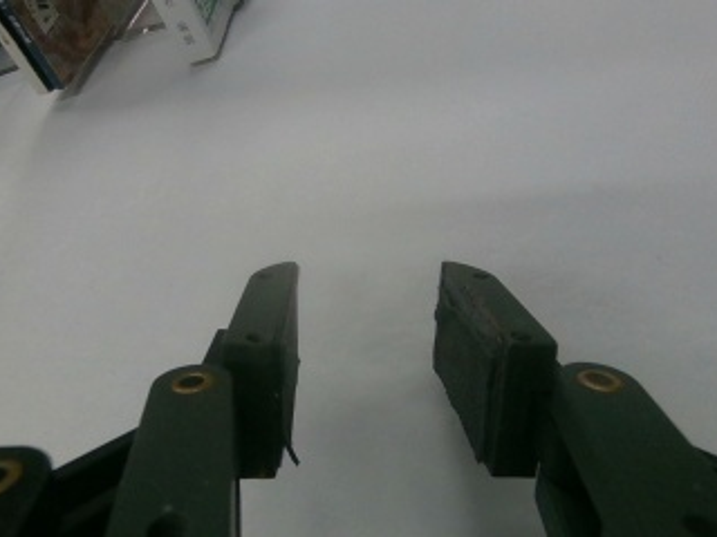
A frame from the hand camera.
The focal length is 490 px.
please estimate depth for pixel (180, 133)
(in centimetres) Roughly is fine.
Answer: 21 cm.
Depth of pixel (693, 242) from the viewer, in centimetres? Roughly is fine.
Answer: 12 cm.
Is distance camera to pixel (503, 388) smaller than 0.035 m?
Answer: No.
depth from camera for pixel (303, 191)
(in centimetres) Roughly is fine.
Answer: 17 cm.
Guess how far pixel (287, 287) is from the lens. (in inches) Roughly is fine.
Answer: 4 in.
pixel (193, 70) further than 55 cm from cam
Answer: No.
